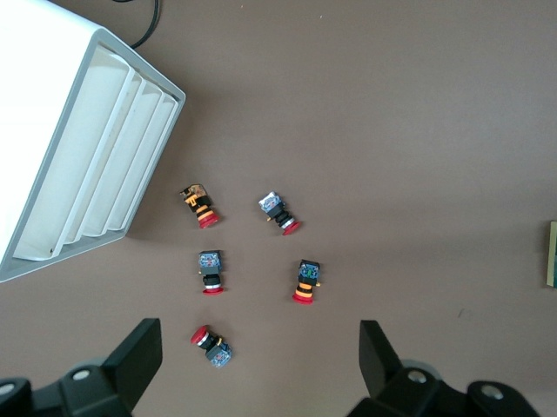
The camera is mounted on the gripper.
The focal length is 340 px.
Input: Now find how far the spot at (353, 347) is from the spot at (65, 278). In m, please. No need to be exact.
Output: Approximately 0.56 meters
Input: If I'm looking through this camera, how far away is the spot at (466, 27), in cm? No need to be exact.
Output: Approximately 58 centimeters
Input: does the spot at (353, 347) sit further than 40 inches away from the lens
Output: No
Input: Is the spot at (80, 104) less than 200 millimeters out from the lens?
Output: No
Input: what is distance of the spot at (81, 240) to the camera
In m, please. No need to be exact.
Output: Approximately 0.49 meters
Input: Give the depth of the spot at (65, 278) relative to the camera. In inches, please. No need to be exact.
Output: Approximately 25 inches
